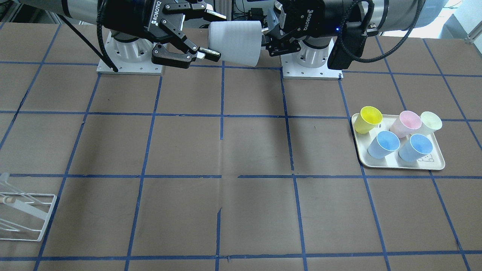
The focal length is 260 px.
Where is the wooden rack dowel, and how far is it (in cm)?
(6, 199), 61.3 cm
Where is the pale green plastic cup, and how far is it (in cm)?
(430, 123), 92.9 cm
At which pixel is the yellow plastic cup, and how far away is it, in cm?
(368, 117), 94.5 cm
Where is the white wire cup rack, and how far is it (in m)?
(44, 207), 0.774 m
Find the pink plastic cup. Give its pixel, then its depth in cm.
(408, 121), 93.7 cm
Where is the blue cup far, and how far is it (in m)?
(419, 146), 0.888 m
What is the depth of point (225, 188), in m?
0.832
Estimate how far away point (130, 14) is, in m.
0.374
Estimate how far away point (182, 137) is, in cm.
91.6
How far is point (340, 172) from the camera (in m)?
0.876
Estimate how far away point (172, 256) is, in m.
0.728
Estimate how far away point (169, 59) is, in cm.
40.3
